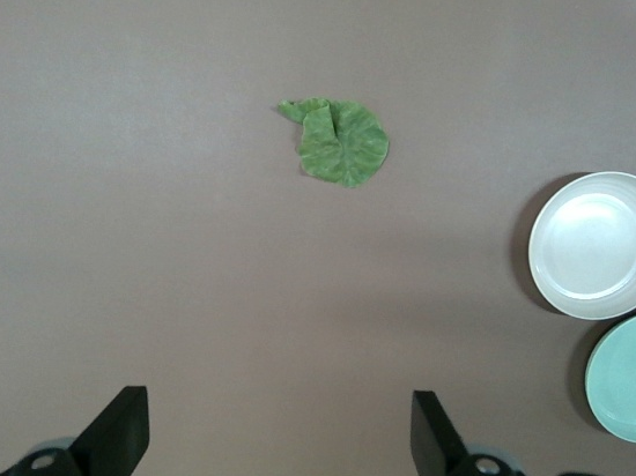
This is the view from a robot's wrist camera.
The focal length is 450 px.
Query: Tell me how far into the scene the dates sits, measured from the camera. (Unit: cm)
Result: dates not visible
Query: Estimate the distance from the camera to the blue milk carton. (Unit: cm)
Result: blue milk carton not found
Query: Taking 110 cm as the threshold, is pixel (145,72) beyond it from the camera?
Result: no
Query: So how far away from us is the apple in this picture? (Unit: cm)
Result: not in view
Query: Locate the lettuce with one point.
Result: (334,144)
